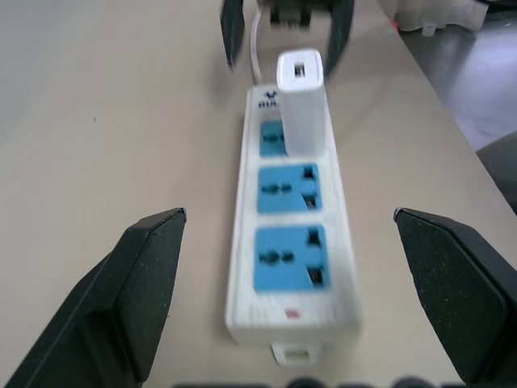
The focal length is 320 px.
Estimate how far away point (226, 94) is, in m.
0.31
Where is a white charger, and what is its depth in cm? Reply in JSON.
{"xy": [302, 97], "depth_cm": 15.8}
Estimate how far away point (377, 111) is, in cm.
26.8
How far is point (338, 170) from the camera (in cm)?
17.4
